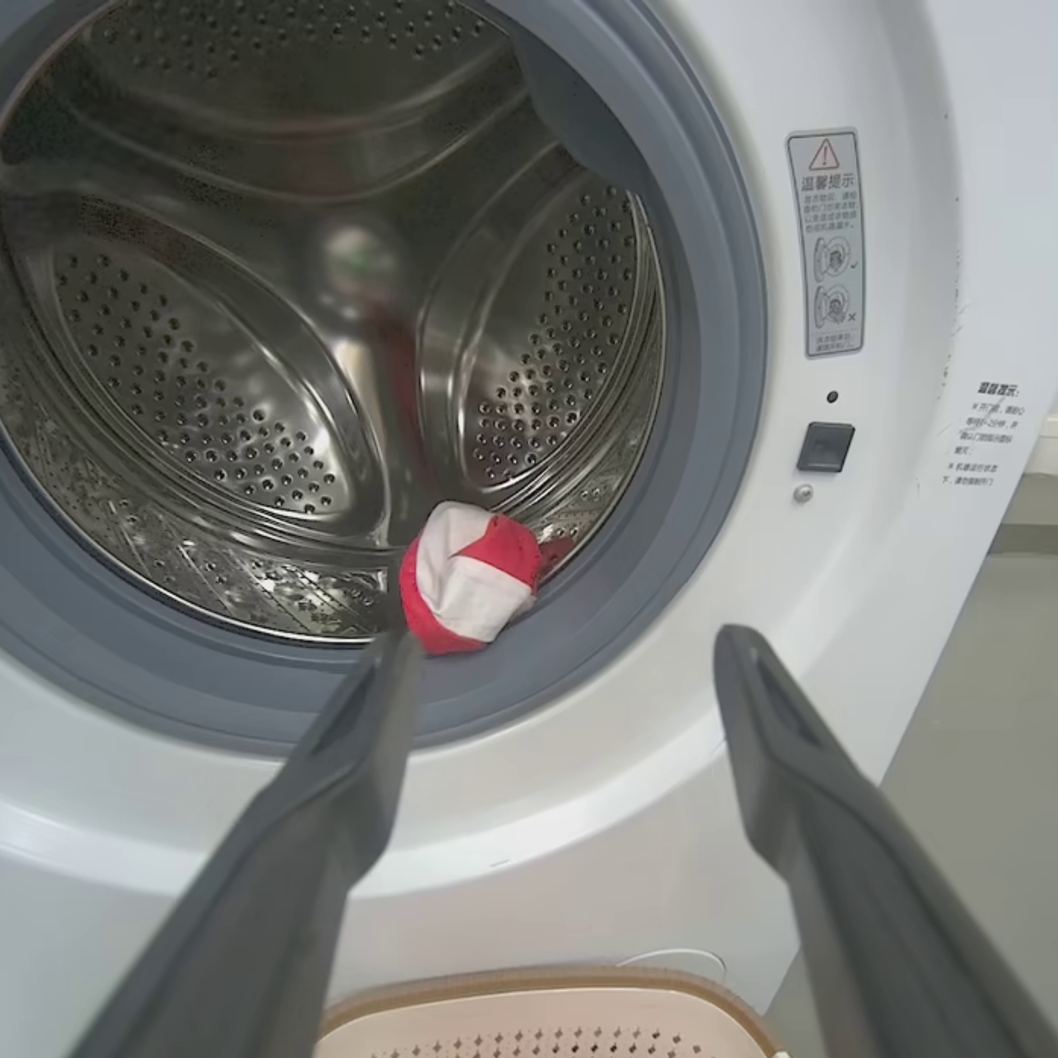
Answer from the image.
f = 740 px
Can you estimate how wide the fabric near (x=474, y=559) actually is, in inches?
approx. 2.8 inches
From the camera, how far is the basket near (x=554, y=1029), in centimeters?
approx. 43.7 centimeters
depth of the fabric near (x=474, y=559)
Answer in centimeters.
approx. 38.9 centimeters
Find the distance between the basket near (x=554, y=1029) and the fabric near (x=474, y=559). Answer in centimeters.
approx. 28.8 centimeters
